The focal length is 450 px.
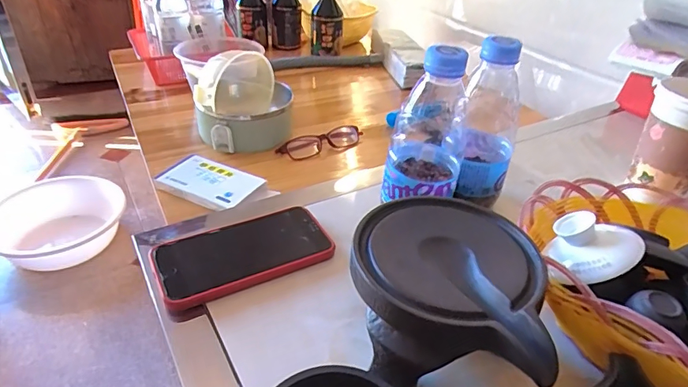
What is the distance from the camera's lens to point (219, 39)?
834mm

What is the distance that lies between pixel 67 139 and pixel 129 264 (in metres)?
0.994

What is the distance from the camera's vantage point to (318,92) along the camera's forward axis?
0.905 m

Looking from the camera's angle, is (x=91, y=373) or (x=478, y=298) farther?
(x=91, y=373)

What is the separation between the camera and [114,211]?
141.0 centimetres

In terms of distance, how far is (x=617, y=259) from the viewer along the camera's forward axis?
11.30 inches

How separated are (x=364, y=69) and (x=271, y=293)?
2.461 ft

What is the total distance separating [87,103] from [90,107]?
43 mm

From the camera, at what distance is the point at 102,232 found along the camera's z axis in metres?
1.158

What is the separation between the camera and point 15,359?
986 mm

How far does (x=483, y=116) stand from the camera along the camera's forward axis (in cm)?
40.4

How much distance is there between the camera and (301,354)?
304 mm

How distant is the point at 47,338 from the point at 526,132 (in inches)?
43.78

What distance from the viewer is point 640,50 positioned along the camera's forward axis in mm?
625

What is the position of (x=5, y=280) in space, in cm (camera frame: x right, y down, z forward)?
(-88.2, 22.7, 116.6)

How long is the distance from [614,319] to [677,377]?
3.9 cm

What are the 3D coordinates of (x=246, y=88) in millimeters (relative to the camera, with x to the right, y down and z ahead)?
(-158, -170, 723)

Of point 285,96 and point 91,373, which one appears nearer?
point 285,96

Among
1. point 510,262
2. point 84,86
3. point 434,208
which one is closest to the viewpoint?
point 510,262

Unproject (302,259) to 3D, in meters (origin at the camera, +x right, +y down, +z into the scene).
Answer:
(-0.033, 0.053, 0.359)

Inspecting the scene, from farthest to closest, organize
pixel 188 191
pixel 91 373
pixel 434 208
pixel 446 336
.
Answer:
pixel 91 373 → pixel 188 191 → pixel 434 208 → pixel 446 336

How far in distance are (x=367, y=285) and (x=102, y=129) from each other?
1943mm
